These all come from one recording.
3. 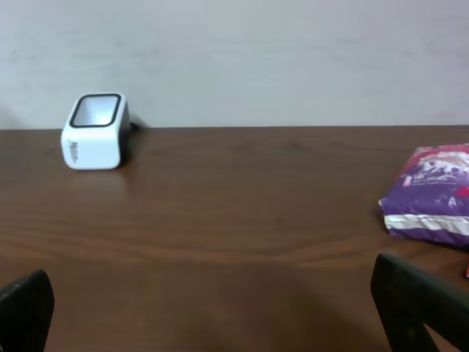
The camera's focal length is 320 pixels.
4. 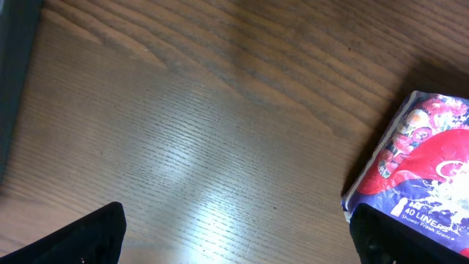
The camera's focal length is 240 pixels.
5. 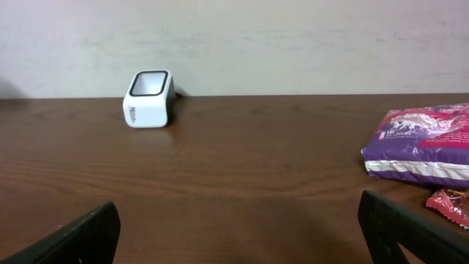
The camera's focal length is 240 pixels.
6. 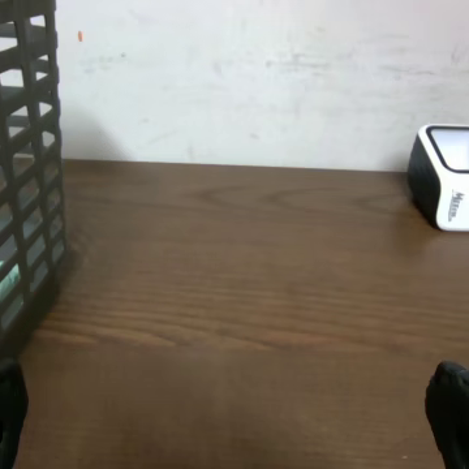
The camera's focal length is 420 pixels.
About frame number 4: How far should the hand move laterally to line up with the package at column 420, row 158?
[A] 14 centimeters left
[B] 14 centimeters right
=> B
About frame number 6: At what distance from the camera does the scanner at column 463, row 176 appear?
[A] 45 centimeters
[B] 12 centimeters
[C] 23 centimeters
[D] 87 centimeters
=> A
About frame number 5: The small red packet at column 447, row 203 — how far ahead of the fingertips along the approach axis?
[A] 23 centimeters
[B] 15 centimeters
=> B
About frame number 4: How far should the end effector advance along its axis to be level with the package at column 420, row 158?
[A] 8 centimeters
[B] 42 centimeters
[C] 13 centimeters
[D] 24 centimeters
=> A
